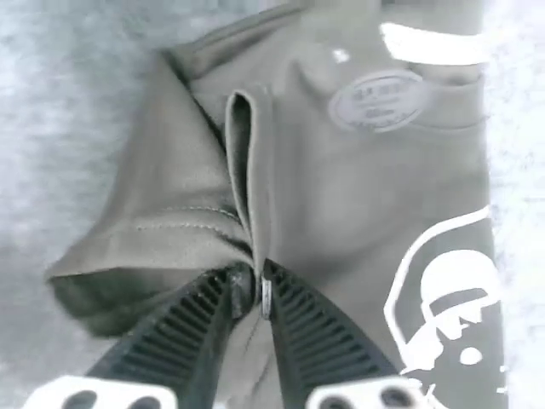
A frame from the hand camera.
1. Can the hand, opened 1.1 centimetres, get around the round label?
nope
2. From the image, estimate how long the round label really is. (in centimetres)
4.3
3. Estimate the distance from the camera to the round label. (in centimetres)
16.3
